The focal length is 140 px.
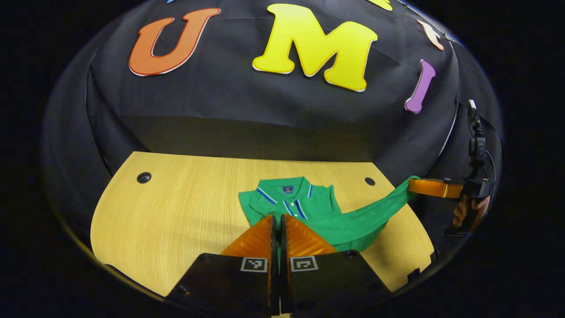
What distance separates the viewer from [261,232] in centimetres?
10.7

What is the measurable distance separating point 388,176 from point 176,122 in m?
0.939

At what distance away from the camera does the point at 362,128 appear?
45.5 centimetres

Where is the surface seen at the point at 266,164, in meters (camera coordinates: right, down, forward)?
(-0.056, 0.008, 0.505)

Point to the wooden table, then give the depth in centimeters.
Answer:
[176, 212], 26.6 centimeters

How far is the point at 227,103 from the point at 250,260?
1.223ft

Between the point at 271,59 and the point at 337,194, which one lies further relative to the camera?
the point at 337,194

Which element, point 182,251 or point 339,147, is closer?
point 182,251

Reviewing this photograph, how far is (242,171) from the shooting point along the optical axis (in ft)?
1.469

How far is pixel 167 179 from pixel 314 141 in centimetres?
51.7

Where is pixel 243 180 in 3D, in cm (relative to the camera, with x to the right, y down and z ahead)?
(-11.9, 6.4, 42.1)

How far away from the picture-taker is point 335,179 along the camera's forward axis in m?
0.502

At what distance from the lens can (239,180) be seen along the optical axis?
41.6 centimetres

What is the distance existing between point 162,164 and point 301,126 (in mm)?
517

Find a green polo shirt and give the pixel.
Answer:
[309,202]

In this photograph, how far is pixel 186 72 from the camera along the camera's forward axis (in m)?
0.228

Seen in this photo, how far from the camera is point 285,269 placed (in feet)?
0.205

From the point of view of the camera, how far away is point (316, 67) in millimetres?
281

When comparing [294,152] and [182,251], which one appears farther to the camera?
[294,152]
